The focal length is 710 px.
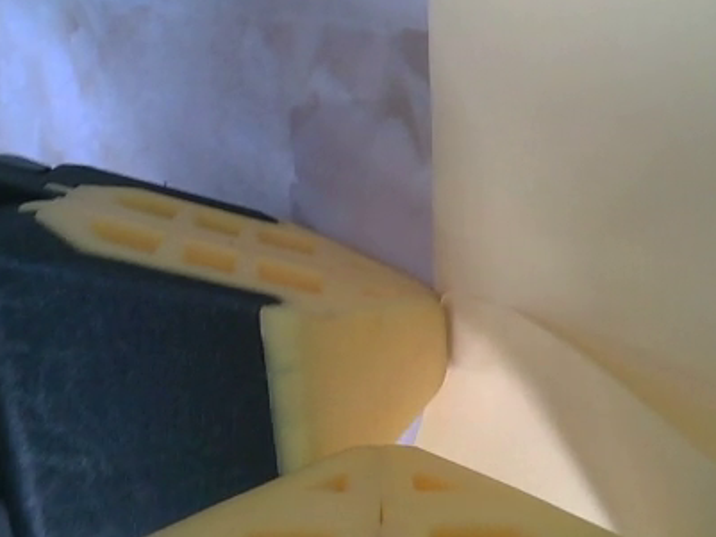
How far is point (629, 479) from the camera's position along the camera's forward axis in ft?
0.324

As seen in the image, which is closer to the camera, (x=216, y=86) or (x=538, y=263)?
(x=538, y=263)

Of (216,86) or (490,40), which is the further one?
(216,86)

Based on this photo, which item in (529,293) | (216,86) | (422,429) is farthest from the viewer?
(216,86)

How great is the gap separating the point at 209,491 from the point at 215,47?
3.70 inches

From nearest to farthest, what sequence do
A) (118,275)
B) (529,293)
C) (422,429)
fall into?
(118,275) < (529,293) < (422,429)

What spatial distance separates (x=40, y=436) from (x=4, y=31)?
0.195 metres

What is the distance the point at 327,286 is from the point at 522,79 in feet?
0.131

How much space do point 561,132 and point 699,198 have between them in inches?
0.78

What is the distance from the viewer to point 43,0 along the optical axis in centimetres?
20.2

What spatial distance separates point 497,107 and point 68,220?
0.060m

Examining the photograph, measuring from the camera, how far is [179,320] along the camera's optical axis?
82 mm

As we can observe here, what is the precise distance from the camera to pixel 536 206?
0.098 meters

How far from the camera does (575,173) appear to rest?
92 millimetres

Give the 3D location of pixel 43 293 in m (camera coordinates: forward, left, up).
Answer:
(0.079, 0.035, -0.003)

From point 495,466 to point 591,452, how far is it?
19 millimetres

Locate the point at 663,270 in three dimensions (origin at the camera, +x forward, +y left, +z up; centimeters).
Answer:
(8.7, -3.8, 0.0)

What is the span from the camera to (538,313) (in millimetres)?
103

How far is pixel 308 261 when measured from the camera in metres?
0.110

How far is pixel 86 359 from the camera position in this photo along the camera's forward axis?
0.269 ft

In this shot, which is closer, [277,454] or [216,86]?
[277,454]

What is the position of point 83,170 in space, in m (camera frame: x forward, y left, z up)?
(0.118, 0.046, 0.017)

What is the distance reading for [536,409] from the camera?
0.108m
